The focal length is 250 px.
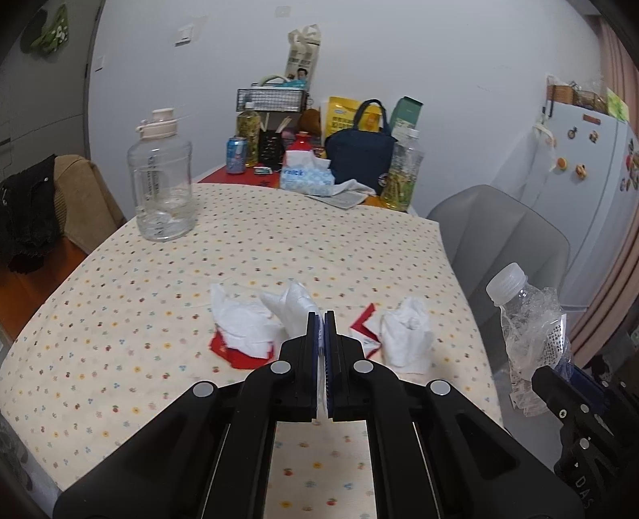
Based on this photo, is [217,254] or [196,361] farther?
[217,254]

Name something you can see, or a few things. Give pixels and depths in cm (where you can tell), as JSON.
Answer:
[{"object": "grey chair", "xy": [500, 240], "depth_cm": 57.2}, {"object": "white fridge", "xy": [581, 180]}, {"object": "large clear jug", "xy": [163, 180]}, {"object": "red-and-white wrapper", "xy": [361, 329], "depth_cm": 29.7}, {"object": "dotted tablecloth", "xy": [157, 321], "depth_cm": 25.0}, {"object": "tissue box", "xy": [307, 176], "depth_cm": 61.1}]

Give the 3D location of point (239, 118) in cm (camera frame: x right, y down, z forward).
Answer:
(-26.8, -47.3, 70.7)

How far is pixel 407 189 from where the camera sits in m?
0.632

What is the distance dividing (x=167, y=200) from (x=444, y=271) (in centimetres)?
52.5

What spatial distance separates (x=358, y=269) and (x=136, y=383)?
356 mm

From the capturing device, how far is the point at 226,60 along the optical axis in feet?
2.474

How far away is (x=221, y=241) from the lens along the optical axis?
409 millimetres

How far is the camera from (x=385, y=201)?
26.68 inches

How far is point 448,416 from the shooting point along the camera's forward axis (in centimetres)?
5.2

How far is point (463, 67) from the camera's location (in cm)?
68.8

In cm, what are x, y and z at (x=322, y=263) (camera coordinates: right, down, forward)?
(0.5, 0.6, 40.1)

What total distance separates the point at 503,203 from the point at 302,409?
787 mm

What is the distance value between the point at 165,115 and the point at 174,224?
19.2cm

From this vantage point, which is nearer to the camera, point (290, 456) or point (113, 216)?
point (290, 456)

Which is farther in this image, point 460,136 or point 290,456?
point 460,136

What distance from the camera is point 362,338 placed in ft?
0.939

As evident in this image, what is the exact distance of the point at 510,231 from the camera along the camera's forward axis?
55.2 cm
